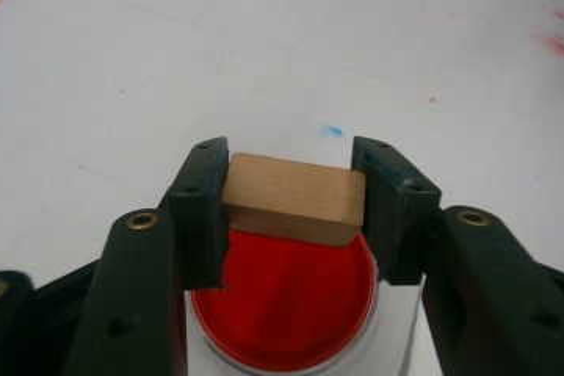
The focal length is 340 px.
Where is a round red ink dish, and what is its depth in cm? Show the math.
Pixel: (293, 301)
Edge pixels: (193, 299), (370, 304)
Apparent size = √((370 − 193)² + (304 − 299)²) = 177 px
Physical size ≈ 7.0 cm
Depth = focal length × physical size / apparent size = 340 × 7.0 / 177 = 13.4 cm
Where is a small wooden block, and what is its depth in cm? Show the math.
Pixel: (295, 198)
Edge pixels: (224, 188), (363, 211)
Apparent size = √((363 − 224)² + (211 − 188)²) = 141 px
Physical size ≈ 3.7 cm
Depth = focal length × physical size / apparent size = 340 × 3.7 / 141 = 8.9 cm
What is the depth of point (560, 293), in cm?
5.3
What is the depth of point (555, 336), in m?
0.05
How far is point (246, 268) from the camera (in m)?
0.14
